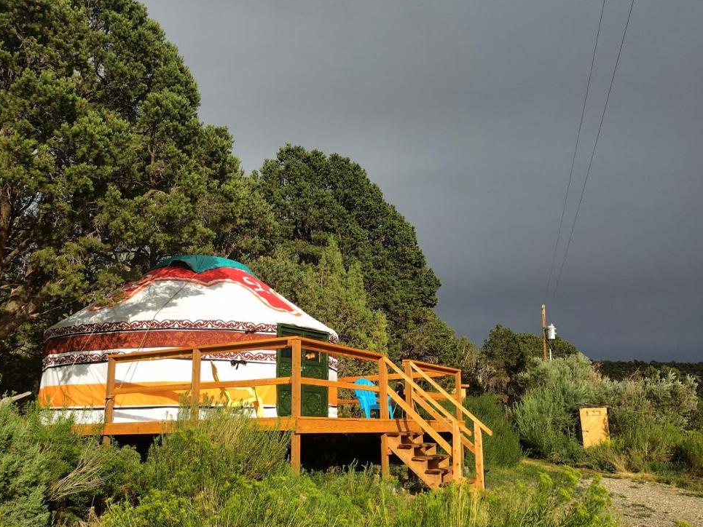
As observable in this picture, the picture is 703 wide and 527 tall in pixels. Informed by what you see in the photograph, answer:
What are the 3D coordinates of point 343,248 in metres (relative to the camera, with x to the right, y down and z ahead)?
(-0.30, -0.53, 20.60)

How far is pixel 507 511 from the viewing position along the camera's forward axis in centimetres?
262

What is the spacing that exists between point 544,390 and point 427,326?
351 inches

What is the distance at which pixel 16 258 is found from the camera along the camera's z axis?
9.32 meters

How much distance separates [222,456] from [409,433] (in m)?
3.09

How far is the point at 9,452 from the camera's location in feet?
11.9

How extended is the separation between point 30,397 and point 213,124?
6898 mm

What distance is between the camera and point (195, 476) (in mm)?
3723

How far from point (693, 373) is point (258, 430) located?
36.7 metres

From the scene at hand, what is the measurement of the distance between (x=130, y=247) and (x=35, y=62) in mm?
3189

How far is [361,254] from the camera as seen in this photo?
68.0 feet

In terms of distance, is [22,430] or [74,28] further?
[74,28]

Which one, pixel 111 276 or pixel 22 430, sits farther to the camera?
pixel 111 276

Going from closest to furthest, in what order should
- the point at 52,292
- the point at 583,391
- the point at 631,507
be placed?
the point at 631,507, the point at 52,292, the point at 583,391

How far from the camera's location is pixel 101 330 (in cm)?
909

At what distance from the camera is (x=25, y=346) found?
12.3 meters

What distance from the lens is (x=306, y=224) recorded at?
20.6 meters

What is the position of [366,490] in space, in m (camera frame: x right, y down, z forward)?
(0.13, 1.90, 4.61)

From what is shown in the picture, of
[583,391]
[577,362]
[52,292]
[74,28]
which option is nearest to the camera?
[52,292]

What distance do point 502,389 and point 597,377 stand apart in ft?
23.8

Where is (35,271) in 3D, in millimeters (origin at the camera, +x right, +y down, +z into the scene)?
(-4770, 120, 8468)

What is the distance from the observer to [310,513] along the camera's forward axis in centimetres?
331

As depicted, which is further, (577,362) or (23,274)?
(577,362)
